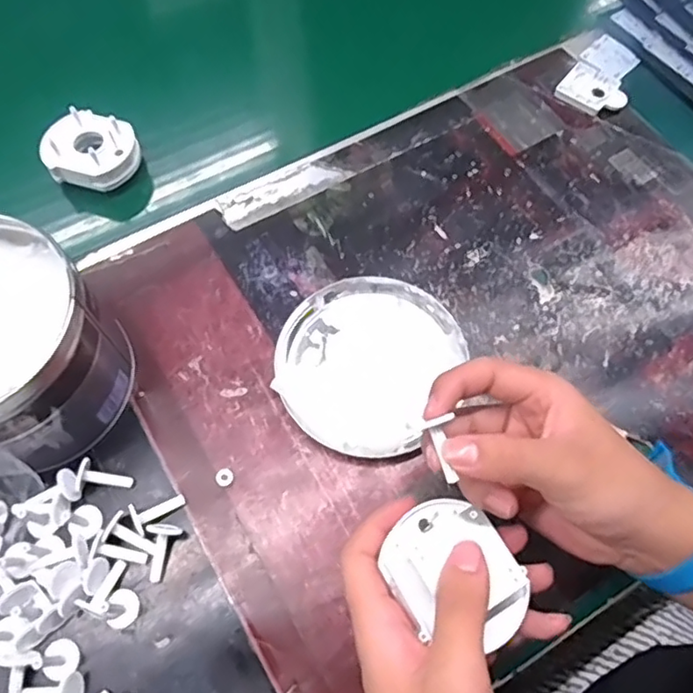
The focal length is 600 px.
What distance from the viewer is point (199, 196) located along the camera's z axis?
1.074m

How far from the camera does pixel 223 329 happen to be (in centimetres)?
42.5

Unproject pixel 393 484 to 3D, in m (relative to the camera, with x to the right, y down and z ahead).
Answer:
(0.030, 0.088, 0.380)

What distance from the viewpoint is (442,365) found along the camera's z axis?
1.338 ft

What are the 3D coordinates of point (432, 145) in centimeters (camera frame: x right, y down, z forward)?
(7.1, -16.8, 49.7)

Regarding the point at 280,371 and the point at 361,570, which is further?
the point at 280,371

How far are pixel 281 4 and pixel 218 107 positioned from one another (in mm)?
196

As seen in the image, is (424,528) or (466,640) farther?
(424,528)

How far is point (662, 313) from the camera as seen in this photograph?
42.9 centimetres

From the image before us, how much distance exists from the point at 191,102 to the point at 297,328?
0.715 m

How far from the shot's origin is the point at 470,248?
0.455 meters

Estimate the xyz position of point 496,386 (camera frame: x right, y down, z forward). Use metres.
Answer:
(0.078, 0.021, 0.309)

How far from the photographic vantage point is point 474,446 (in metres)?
0.277

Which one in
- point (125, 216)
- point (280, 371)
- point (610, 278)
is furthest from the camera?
point (125, 216)

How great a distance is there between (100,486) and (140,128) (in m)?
0.765

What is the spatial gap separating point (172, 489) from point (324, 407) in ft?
0.355

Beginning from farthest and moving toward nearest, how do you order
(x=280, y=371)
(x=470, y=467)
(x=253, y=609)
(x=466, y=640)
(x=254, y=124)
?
1. (x=254, y=124)
2. (x=280, y=371)
3. (x=253, y=609)
4. (x=470, y=467)
5. (x=466, y=640)

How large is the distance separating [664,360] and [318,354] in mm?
242

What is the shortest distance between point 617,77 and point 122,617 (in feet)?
1.869

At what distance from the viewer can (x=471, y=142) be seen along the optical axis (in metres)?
0.499

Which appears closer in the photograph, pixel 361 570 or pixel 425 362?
pixel 361 570

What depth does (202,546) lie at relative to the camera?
1.185 feet

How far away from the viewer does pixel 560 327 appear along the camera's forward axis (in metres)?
0.426
